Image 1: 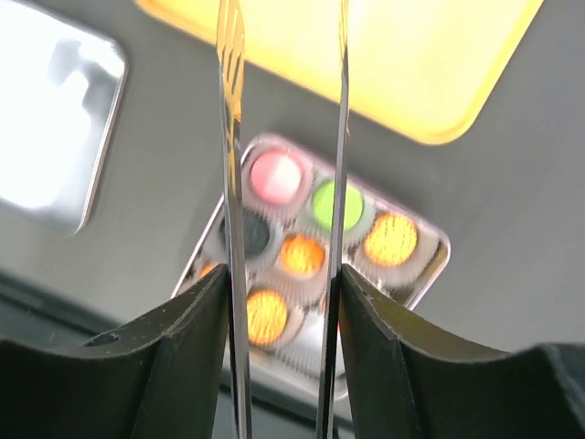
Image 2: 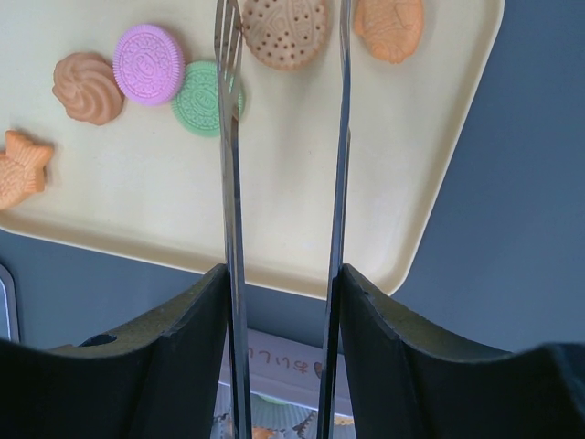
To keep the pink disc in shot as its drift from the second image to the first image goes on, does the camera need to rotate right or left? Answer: Right
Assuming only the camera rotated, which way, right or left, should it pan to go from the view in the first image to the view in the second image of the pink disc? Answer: Right
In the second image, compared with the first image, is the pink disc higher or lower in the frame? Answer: Higher
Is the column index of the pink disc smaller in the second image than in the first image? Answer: Yes
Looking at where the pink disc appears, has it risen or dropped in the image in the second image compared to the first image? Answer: Risen
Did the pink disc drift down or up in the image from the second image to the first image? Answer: Down
